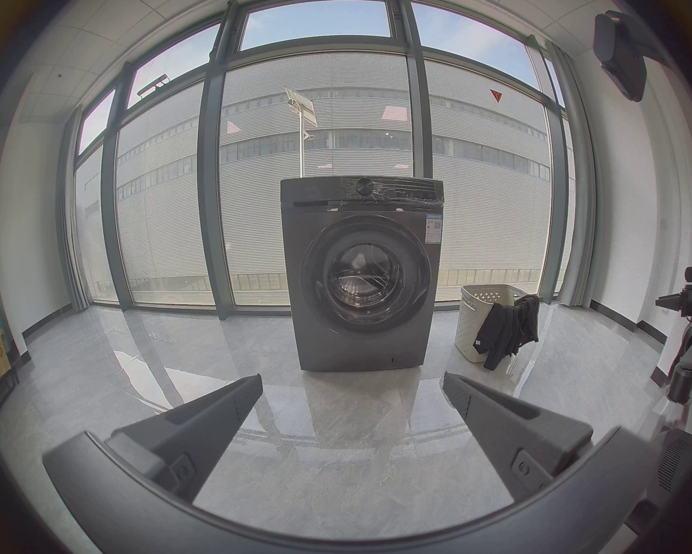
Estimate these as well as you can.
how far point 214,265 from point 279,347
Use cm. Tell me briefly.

About 75.9 cm.

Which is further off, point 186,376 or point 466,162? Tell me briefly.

Point 466,162, by depth.

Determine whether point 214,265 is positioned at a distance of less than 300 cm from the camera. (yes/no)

yes

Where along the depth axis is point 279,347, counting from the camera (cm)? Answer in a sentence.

Point 279,347 sits about 104.2 cm away.

